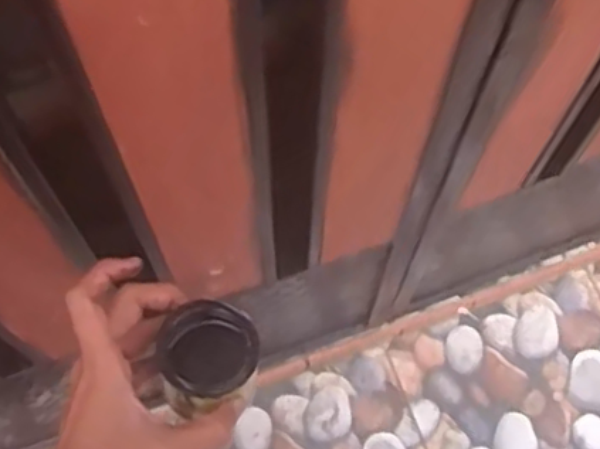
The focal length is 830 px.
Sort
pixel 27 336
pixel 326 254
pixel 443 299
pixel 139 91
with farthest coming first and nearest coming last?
pixel 443 299
pixel 326 254
pixel 27 336
pixel 139 91

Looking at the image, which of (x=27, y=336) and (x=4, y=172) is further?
(x=27, y=336)

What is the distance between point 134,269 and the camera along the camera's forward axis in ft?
1.512

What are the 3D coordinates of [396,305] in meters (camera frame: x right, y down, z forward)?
(0.156, 0.132, 1.355)

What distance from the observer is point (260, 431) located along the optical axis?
4.861 ft

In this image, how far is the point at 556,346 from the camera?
5.059 feet

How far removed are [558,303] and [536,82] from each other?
881 mm

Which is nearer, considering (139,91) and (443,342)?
(139,91)

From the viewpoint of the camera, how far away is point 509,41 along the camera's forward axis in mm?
666

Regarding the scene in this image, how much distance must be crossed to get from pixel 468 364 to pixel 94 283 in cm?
116.1

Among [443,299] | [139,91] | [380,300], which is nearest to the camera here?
[139,91]

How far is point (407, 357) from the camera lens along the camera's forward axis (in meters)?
1.494

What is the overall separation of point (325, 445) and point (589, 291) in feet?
1.856

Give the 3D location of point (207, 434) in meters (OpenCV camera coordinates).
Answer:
(-0.049, 0.113, 0.443)

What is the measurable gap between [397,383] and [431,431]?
0.102 metres

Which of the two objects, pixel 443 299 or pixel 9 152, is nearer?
pixel 9 152

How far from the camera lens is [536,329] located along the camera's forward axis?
1.527 metres

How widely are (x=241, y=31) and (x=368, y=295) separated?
0.811 metres

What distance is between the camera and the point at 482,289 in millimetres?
1498

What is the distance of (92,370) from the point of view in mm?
444

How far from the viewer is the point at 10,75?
796 millimetres

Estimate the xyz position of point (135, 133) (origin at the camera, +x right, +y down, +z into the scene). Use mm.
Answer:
(-118, -65, 593)

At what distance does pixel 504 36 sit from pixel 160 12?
297mm
